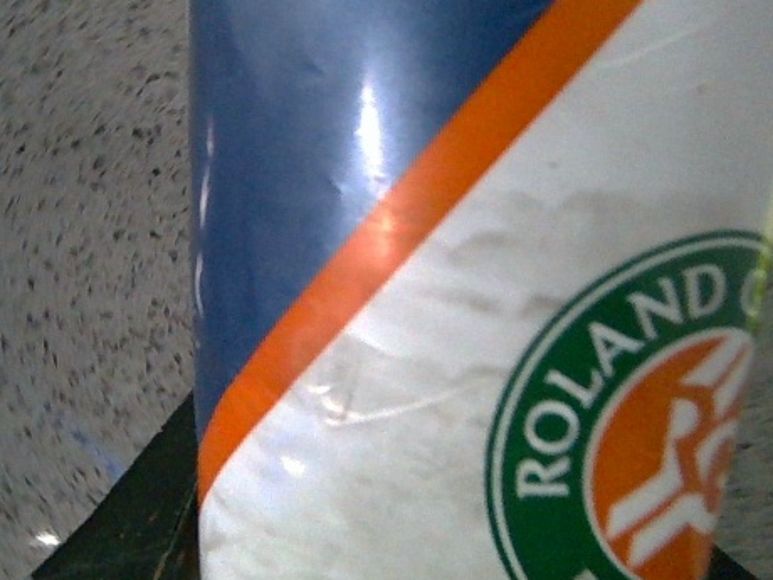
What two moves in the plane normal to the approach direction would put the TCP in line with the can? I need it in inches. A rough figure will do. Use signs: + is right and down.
(+0, -2)
